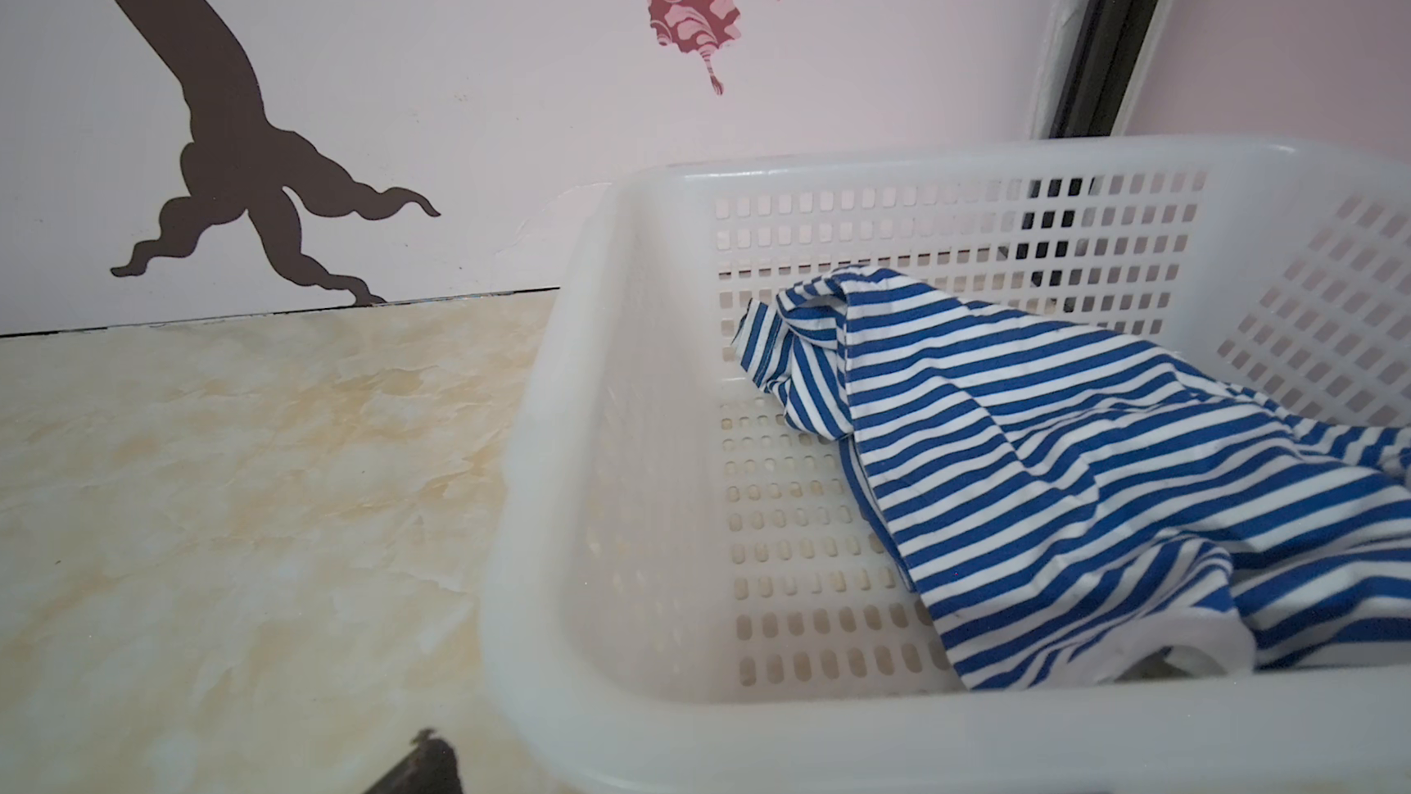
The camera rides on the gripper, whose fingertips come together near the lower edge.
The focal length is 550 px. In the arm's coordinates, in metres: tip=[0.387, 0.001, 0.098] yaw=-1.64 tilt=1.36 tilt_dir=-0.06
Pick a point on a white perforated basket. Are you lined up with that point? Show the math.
White perforated basket: pixel (812, 746)
Going straight down, the gripper lands at: (720, 762)
Offset right in the picture ≈ 0.014 m
Offset up in the picture ≈ -0.006 m, ignoring height (the point only appears above the landing spot because of the viewpoint)
Picture right, in the arm's axes = (cos(yaw), sin(yaw)) = (cos(-1.64), sin(-1.64)) = (-0.069, -0.998)
Picture up, in the arm's axes = (-sin(yaw), cos(yaw)) = (0.998, -0.069)
Move = offset right × picture right + offset up × picture up = 0.014 × (-0.069, -0.998) + (-0.006) × (0.998, -0.069) = (-0.007, -0.014) m
New position = tip + move = (0.387, 0.001) + (-0.007, -0.014) = (0.380, -0.013) m
Length of the move = √((-0.007)² + (-0.014)²) = 0.016 m
Lined up (within 0.02 m)? 0.016 < 0.02, so yes
